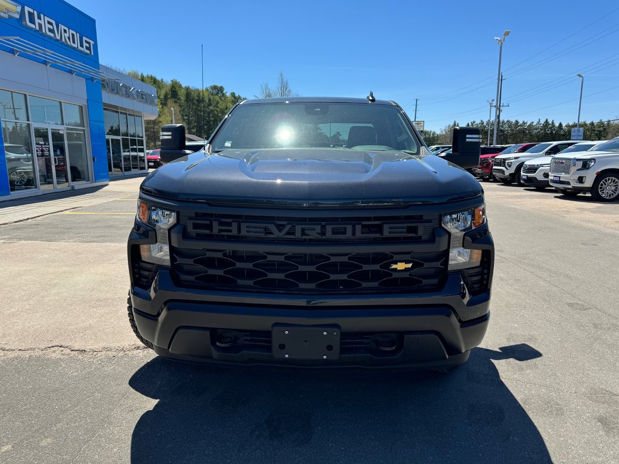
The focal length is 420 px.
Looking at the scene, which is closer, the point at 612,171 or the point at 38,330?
the point at 38,330

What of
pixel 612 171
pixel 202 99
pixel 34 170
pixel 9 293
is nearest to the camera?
pixel 9 293

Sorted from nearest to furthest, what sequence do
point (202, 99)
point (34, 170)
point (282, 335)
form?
1. point (282, 335)
2. point (202, 99)
3. point (34, 170)

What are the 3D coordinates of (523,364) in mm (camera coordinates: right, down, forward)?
(1530, 943, 2965)

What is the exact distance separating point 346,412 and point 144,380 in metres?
1.33

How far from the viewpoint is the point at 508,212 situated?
33.7 ft

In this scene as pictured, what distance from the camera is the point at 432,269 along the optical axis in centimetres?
205

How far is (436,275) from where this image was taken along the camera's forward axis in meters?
2.05

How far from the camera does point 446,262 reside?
2.04 metres

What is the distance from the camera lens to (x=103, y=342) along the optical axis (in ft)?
10.6

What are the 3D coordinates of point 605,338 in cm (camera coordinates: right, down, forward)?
(242, 87, 340)

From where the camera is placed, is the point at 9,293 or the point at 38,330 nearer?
the point at 38,330

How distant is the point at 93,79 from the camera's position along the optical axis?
56.2ft

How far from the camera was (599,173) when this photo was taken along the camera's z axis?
1164cm

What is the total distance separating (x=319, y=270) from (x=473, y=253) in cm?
78

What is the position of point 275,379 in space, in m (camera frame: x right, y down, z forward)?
(-0.22, 0.96, 2.71)

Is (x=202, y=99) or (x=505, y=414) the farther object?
(x=202, y=99)

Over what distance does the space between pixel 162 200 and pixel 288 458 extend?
1.41 meters

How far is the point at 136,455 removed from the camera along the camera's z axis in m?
2.03

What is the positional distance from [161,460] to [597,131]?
9706cm

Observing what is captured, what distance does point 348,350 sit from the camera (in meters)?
2.04

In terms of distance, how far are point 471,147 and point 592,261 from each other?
12.6 ft

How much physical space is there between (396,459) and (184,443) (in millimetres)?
1071
